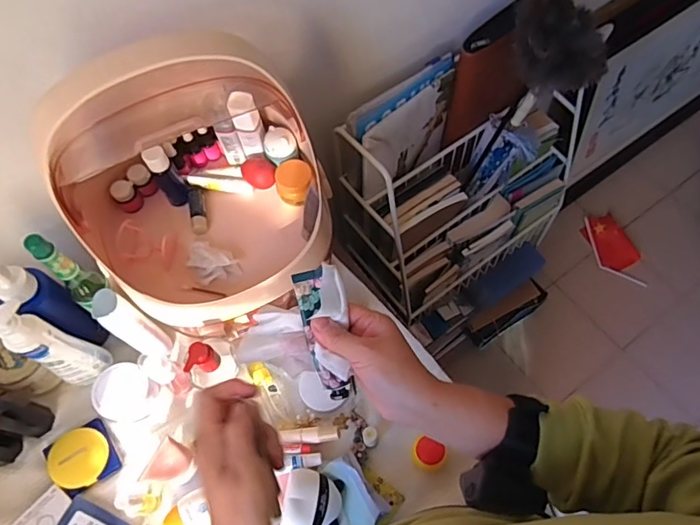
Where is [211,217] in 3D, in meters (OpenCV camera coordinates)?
(-0.192, -0.060, 0.729)

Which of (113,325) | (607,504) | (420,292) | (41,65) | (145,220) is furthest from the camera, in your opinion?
(420,292)

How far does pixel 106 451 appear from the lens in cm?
68.0

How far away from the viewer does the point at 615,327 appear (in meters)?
1.500

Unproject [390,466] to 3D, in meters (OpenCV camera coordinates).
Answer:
(0.058, 0.285, 0.669)

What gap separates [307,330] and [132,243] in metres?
0.383

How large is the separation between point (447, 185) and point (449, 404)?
65.9 cm

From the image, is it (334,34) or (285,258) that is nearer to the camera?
(285,258)

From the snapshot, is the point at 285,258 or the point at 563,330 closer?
the point at 285,258

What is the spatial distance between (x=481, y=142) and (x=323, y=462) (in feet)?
2.355

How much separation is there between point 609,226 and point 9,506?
1740 millimetres

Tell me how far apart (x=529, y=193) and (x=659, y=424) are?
83.0 cm

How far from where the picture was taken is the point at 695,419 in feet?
4.734

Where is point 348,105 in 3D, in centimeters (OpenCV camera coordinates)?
(0.0, -26.8, 90.5)

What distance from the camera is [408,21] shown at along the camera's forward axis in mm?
894

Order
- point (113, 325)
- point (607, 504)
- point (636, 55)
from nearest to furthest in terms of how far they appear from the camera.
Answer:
point (607, 504)
point (113, 325)
point (636, 55)

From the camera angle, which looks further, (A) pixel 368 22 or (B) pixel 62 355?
(A) pixel 368 22

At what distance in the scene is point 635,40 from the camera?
130.3 centimetres

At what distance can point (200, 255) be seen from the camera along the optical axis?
2.195 feet

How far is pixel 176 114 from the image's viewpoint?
702 millimetres

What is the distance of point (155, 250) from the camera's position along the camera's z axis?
68.4 centimetres

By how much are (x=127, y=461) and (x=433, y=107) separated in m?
0.753

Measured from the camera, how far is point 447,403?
1.274ft
